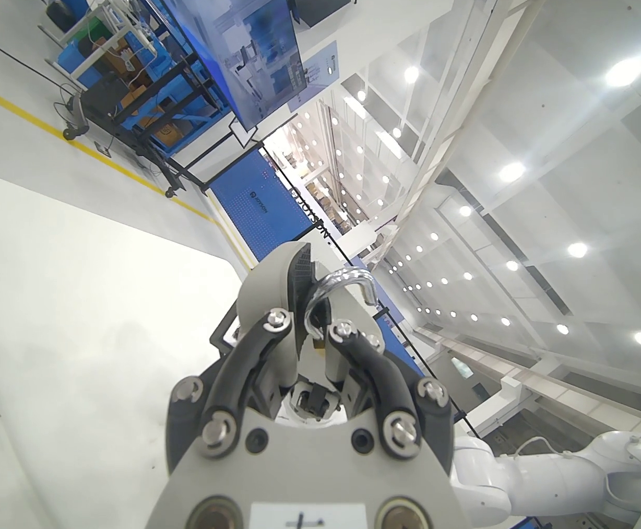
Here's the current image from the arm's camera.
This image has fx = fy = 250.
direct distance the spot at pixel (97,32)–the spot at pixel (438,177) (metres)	6.6
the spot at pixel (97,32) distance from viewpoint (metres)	2.1
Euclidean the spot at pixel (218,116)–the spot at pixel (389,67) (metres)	4.4
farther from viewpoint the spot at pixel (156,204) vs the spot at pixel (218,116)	spot at pixel (218,116)
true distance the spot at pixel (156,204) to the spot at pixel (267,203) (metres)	1.6
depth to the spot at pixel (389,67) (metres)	5.2
